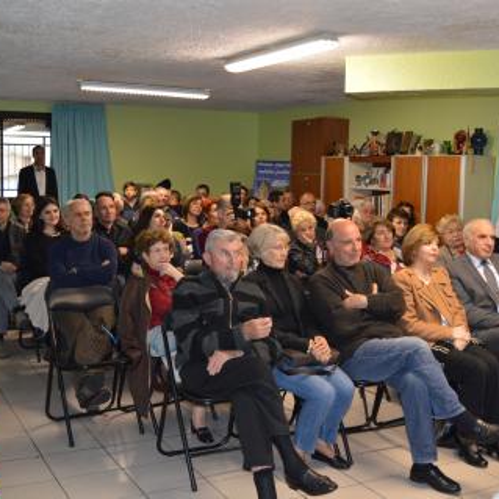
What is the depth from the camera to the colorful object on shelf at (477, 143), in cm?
829.7
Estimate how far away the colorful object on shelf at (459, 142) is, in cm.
849.2
